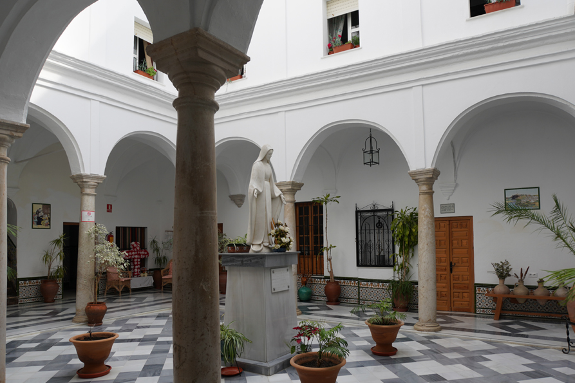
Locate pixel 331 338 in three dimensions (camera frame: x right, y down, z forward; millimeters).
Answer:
(541, 1796, 5081)

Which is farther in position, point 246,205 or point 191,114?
point 246,205

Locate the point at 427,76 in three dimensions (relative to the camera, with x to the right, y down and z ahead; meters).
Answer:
(2.70, -2.17, 8.19)

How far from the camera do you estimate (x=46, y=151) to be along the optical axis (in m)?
12.5

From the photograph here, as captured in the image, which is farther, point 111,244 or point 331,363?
point 111,244

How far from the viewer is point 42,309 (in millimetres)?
10942

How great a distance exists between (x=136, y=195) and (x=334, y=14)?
8.74 metres

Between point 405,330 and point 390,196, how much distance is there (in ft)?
13.0

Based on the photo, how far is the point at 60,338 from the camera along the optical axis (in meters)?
7.72

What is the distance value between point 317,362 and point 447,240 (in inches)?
258

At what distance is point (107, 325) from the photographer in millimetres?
8740

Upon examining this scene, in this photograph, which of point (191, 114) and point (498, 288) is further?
point (498, 288)

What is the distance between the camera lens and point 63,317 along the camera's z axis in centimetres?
980

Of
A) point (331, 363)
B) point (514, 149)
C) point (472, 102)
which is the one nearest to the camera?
point (331, 363)

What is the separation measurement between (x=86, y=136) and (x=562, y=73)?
904 centimetres

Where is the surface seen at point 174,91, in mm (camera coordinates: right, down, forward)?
(-2803, -2492, 11420)

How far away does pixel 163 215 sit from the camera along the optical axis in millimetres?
15448

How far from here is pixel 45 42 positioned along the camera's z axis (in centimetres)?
482

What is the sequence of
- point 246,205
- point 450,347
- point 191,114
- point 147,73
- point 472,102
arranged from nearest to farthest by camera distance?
point 191,114, point 450,347, point 472,102, point 147,73, point 246,205

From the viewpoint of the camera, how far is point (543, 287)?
806 cm

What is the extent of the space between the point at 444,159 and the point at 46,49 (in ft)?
26.5

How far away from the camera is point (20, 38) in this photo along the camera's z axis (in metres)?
4.60

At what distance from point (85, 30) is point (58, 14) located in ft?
17.8
